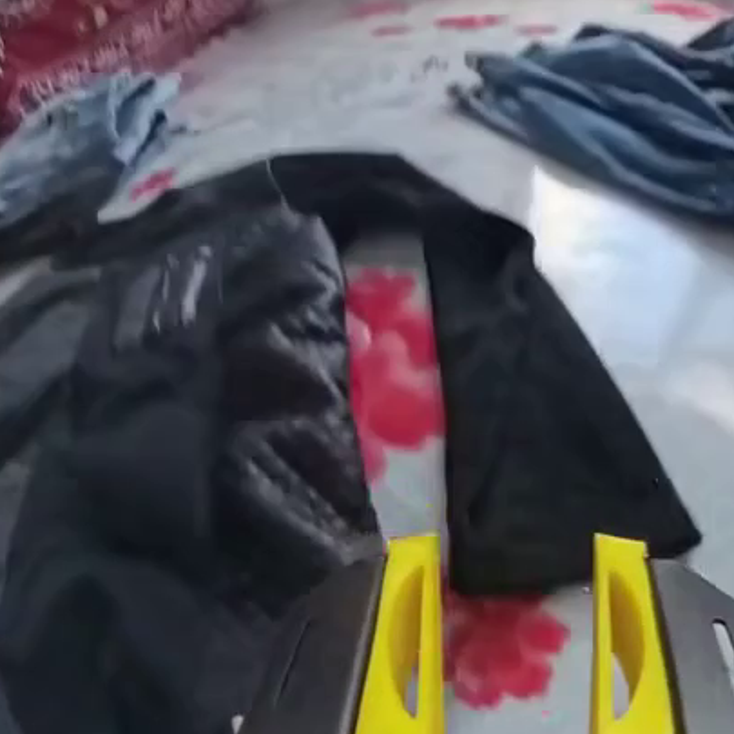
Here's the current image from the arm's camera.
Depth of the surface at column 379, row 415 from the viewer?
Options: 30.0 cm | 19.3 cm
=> 30.0 cm
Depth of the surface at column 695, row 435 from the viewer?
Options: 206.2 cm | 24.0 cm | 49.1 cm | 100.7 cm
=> 24.0 cm
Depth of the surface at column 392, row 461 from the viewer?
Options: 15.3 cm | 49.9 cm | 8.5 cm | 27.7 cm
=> 27.7 cm
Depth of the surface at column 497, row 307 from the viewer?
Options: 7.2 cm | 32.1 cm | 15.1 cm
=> 32.1 cm
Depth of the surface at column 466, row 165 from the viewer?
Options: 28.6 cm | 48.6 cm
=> 48.6 cm
